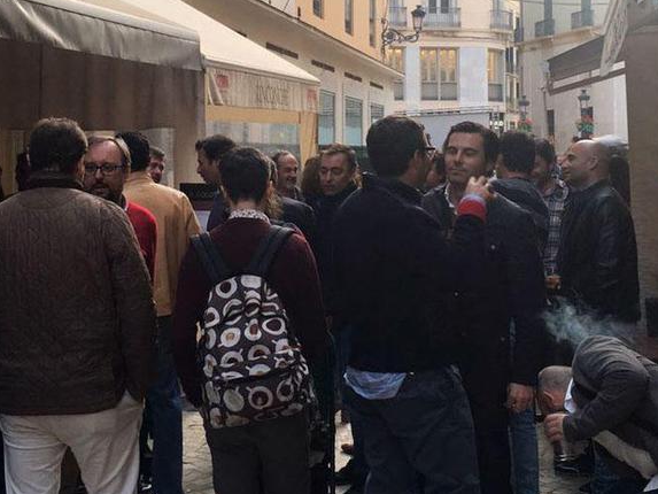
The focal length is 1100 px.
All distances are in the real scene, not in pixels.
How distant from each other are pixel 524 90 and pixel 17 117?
2237 inches

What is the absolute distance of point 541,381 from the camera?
429 cm

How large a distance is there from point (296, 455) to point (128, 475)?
28.9 inches

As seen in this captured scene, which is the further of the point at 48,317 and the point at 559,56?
the point at 559,56

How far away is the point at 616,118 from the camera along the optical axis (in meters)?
43.1

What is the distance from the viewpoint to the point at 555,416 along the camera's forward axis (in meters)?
4.03

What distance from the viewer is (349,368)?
14.6ft

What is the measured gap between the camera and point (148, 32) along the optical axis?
6469mm

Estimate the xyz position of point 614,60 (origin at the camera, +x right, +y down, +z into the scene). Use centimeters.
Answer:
(193, -126, 749)

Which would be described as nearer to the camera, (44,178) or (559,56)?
(44,178)

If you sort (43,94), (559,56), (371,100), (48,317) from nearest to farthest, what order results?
1. (48,317)
2. (43,94)
3. (559,56)
4. (371,100)

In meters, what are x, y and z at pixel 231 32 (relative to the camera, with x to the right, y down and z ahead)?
(-0.91, -1.99, 10.13)

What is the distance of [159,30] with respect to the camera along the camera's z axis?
661cm

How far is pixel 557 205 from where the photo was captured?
898 centimetres

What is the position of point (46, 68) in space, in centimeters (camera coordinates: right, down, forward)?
(-222, -140, 851)

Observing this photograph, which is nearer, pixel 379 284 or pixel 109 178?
pixel 379 284

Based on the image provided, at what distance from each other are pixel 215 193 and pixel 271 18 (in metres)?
10.8

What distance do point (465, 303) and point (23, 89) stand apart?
16.6 ft

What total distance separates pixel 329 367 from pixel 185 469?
1.69m

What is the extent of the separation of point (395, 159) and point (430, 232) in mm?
329

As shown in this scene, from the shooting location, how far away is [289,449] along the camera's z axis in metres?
4.15

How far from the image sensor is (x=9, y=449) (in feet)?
13.8

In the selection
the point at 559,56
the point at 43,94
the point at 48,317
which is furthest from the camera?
the point at 559,56
